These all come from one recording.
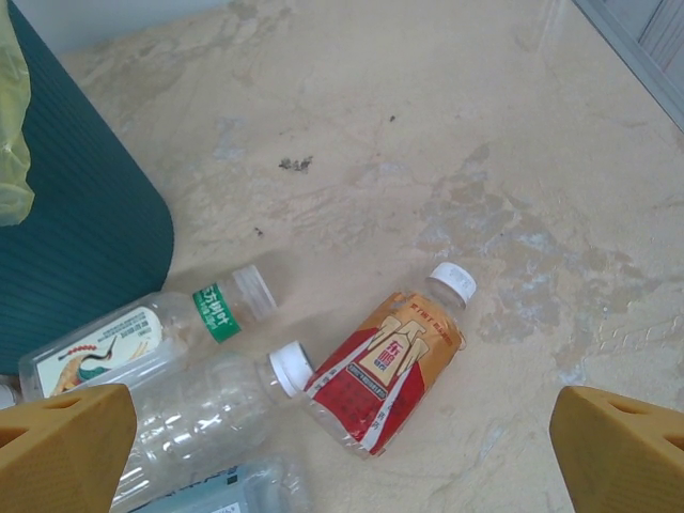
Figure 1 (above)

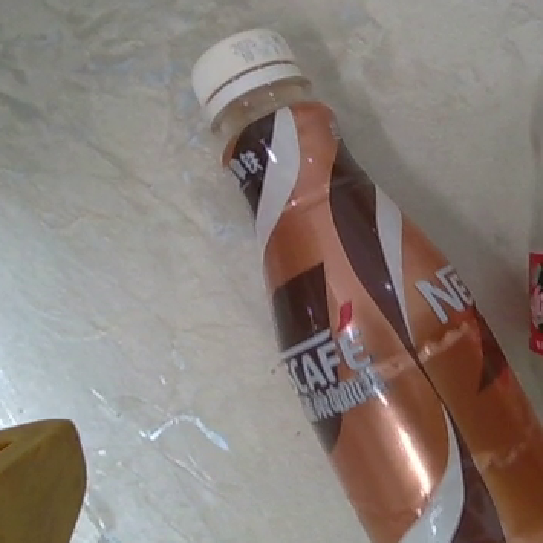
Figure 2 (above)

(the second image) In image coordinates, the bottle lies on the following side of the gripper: right.
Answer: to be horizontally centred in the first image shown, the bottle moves right.
